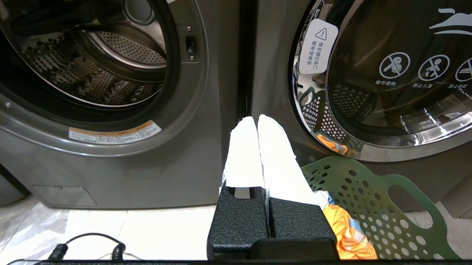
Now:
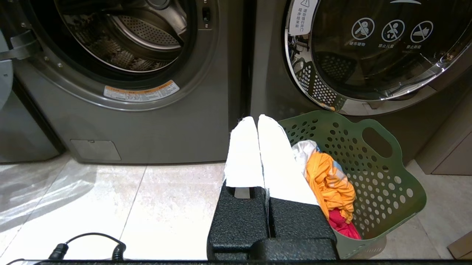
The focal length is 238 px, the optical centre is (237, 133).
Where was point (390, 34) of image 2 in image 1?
[429, 72]
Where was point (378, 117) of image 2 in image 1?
[403, 163]
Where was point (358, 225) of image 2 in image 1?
out of view
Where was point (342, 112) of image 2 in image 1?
[357, 156]
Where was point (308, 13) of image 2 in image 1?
[325, 48]
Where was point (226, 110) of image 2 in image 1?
[219, 151]
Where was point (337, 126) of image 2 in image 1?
[355, 174]
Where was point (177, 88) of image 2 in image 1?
[158, 129]
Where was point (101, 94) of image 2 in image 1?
[66, 136]
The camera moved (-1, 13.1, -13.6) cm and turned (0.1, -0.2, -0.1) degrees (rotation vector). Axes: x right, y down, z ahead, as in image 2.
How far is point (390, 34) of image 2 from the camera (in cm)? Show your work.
In image 1: (429, 72)
Lens distortion: small
Without the rotation = (429, 72) rotated by (-0.1, 0.2, 0.1) degrees = (430, 73)
Parallax in x = 430 - 390 = 40 px
Pixels from centre = 430 - 237 = 193 px
Depth = (focal length × move right - pixels from centre × move ahead) / parallax = (238 × (-1) - 193 × (-13.6)) / 40 = (-238 - (-2624.8)) / 40 = 2386.8 / 40 = 59.7 cm
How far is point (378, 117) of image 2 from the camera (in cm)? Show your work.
In image 1: (403, 163)
Lens distortion: small
Without the rotation = (403, 163) rotated by (-0.1, 0.2, 0.1) degrees = (404, 164)
Parallax in y = 164 - 117 = 47 px
Pixels from centre = 164 - 133 = 31 px
Depth = (focal length × move down - pixels from centre × move ahead) / parallax = (238 × 13.1 - 31 × (-13.6)) / 47 = (3117.8 - (-421.6)) / 47 = 3539.4 / 47 = 75.3 cm
